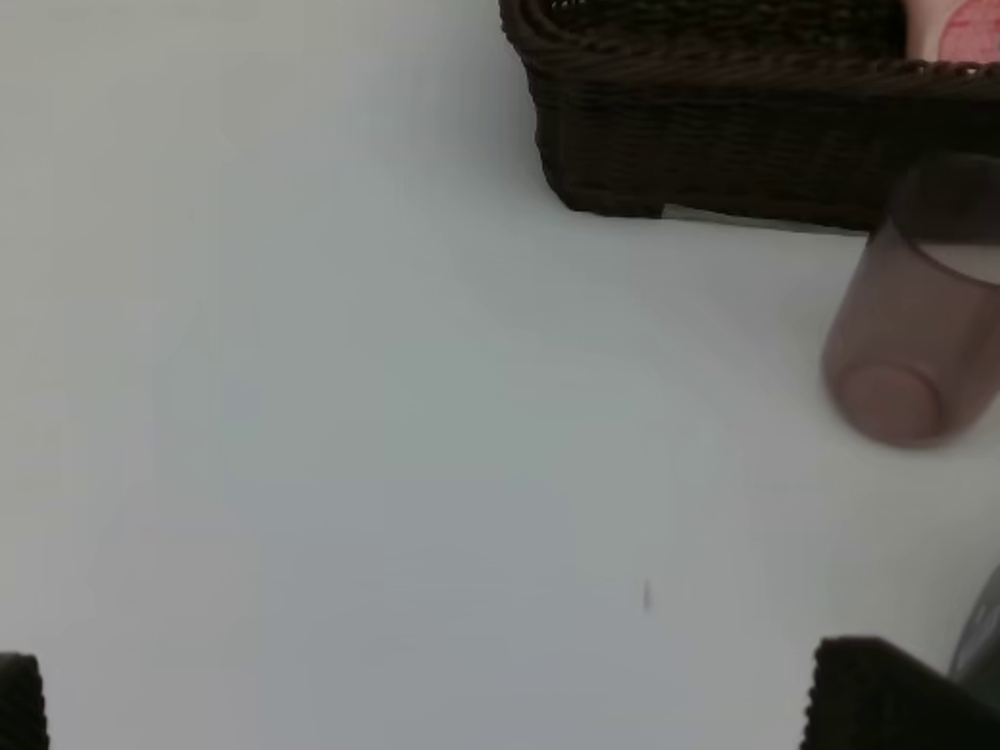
Query: If the camera pans left, does the cup leave the frame later or earlier than whatever is at the centre right now? Format: JSON
Result: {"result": "earlier"}
Query: Measuring sideways from the cup, which edge of the frame, left or right, could a ruler reach in the shortest distance? Format: JSON
Result: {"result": "right"}
